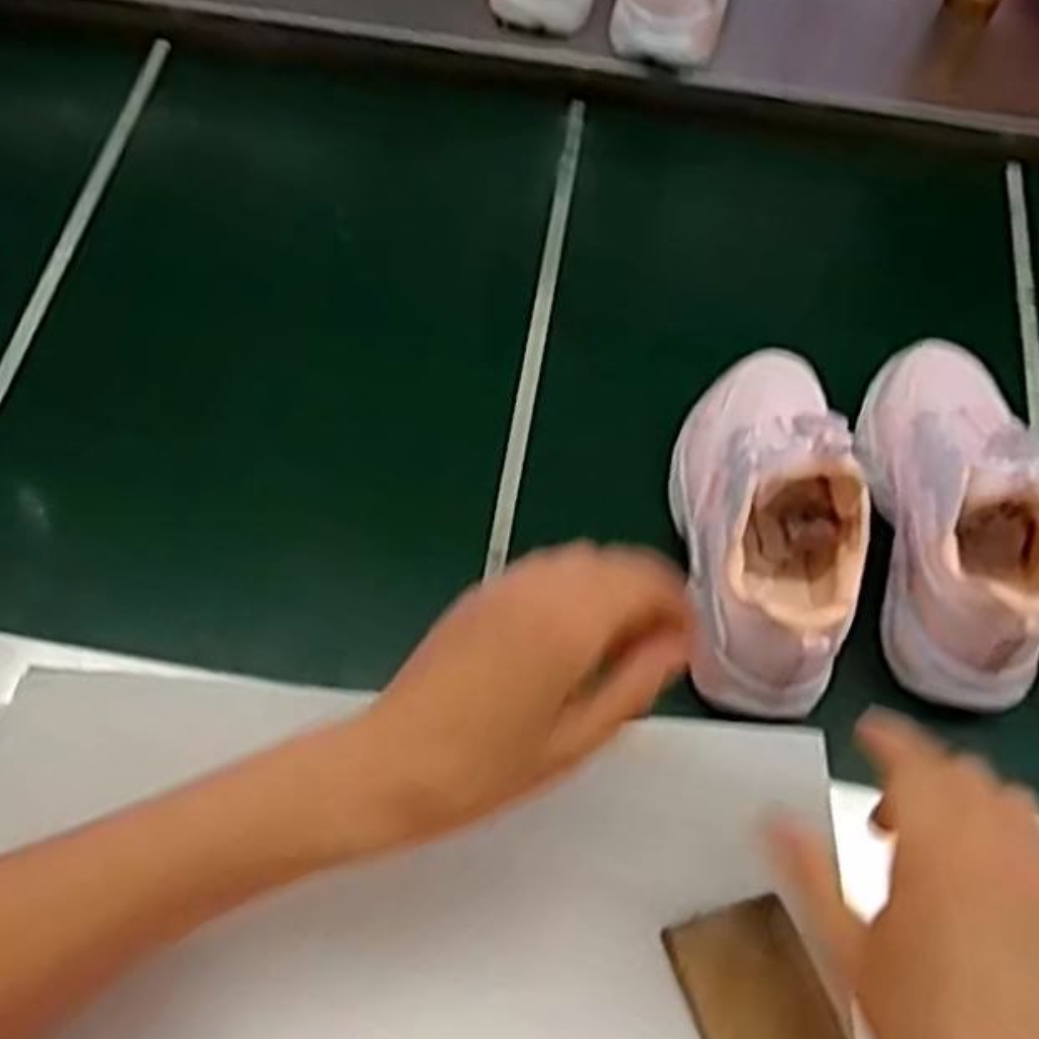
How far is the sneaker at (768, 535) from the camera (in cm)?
55.2
